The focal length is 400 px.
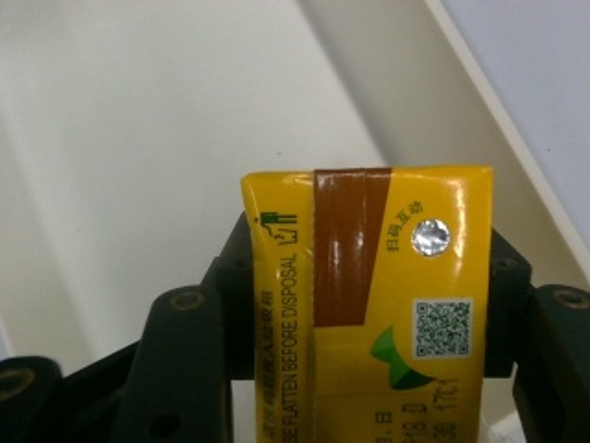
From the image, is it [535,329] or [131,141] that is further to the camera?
[131,141]

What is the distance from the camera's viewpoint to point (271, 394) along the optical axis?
0.077 meters

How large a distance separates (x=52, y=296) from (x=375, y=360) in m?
0.179

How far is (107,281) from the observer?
0.670ft

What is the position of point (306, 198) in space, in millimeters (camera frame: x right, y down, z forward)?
(2, -4, 72)

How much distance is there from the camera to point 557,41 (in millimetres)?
207

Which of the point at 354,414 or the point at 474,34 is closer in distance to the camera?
the point at 354,414

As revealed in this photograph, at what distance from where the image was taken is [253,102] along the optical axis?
213mm

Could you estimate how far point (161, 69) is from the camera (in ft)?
0.726

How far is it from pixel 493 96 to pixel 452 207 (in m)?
0.168

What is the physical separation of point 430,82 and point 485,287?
0.164 m

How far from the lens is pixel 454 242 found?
0.229 ft

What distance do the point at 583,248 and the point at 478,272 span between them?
6.36 inches

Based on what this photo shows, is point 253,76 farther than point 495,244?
Yes

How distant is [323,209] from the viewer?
0.071 m

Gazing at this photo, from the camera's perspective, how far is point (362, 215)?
71 mm

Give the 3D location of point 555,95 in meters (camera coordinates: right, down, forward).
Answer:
(0.140, -0.068, 0.202)

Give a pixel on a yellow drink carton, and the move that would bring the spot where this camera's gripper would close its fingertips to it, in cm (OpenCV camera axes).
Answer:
[367, 296], offset (-0.6, 0.5, -3.9)
